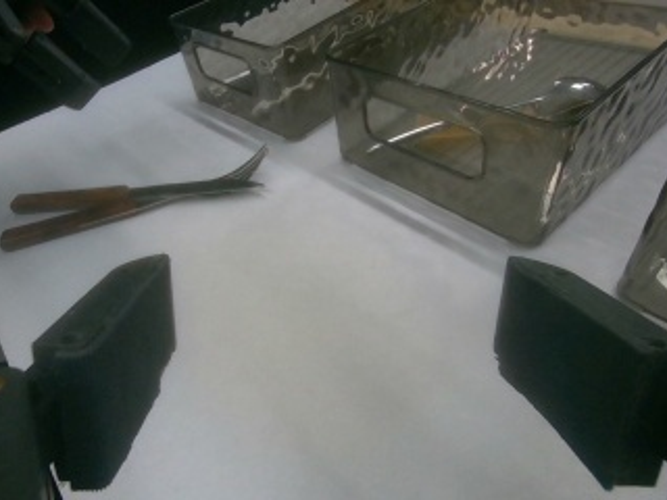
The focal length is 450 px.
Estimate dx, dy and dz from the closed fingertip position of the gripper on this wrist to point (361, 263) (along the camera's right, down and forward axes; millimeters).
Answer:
(17, 1, 147)

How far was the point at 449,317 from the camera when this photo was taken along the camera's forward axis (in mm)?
228

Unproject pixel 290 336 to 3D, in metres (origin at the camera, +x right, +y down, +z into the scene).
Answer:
(-0.022, 0.044, 0.229)

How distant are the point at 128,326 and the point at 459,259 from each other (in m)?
0.207

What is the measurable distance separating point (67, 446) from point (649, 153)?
342 millimetres

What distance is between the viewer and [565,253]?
9.80 inches

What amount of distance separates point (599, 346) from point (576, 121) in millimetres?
158

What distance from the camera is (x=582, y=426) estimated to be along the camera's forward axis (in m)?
0.080

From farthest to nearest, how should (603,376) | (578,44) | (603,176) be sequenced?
(578,44) → (603,176) → (603,376)

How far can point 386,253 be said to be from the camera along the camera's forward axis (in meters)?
0.263

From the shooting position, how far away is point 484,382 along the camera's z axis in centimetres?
20.3

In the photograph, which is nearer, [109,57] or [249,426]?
[249,426]

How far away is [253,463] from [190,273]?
4.84 inches

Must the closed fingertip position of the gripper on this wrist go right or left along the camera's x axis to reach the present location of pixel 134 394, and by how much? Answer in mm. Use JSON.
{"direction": "left", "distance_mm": 34}

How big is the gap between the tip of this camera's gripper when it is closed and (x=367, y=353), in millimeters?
115

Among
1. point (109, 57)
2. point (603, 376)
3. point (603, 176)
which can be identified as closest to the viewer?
point (603, 376)

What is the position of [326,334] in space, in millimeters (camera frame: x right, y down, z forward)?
(-4, 42, 229)

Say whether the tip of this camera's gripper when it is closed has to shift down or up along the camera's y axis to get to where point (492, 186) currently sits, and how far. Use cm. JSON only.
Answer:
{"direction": "up", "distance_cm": 3.9}

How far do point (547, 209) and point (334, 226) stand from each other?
4.59 inches

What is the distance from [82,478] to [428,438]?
149 millimetres

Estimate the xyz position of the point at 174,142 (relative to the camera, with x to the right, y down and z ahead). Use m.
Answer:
(-0.138, -0.093, 0.380)

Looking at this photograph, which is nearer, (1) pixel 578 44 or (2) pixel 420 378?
(2) pixel 420 378

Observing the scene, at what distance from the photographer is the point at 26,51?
9.08 inches

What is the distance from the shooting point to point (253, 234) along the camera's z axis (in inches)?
11.28

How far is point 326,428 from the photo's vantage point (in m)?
0.194

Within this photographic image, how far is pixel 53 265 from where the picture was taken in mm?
288

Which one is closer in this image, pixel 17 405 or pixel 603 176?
pixel 17 405
